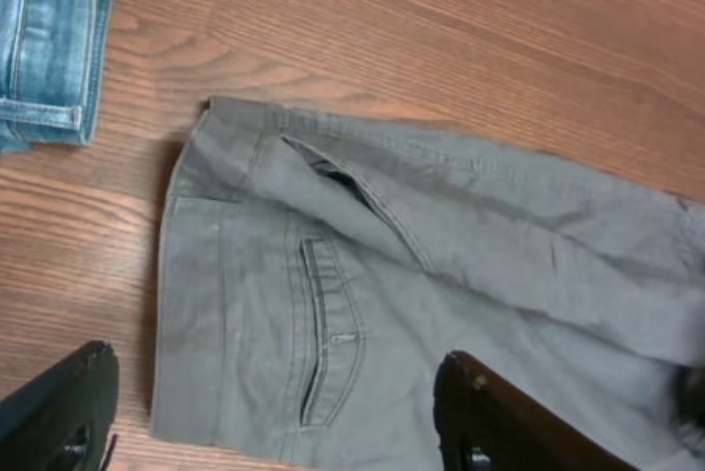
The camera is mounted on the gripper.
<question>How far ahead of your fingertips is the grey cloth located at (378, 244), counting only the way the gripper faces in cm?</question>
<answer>24.5 cm</answer>
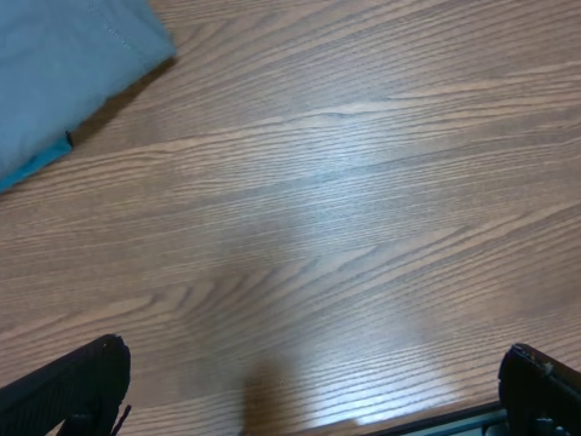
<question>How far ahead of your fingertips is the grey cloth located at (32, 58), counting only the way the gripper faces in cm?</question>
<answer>30.8 cm</answer>
